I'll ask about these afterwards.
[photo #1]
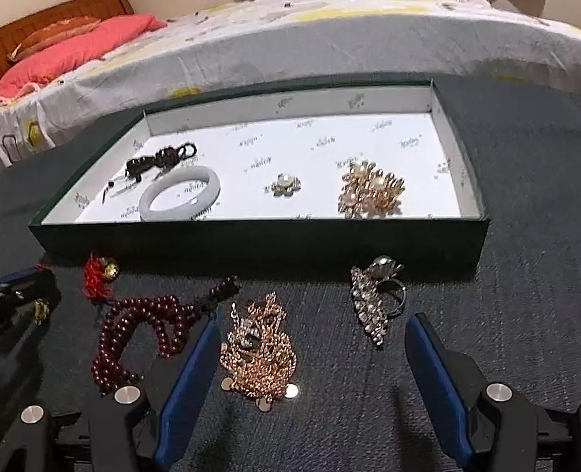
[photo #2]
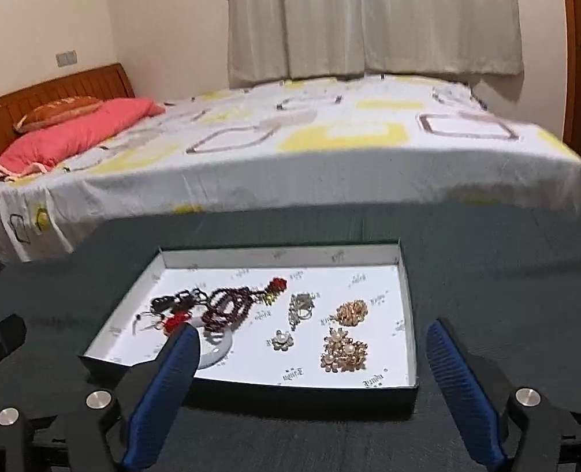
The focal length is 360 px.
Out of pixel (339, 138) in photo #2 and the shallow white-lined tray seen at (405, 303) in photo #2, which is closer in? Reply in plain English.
Going with the shallow white-lined tray seen at (405, 303) in photo #2.
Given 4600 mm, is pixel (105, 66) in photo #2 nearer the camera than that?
yes
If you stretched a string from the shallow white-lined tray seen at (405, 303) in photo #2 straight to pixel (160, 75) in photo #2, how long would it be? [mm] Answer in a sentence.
I get 2288 mm.
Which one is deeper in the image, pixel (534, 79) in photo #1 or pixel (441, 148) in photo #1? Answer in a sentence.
That's pixel (534, 79) in photo #1.
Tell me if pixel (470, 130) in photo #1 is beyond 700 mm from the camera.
no
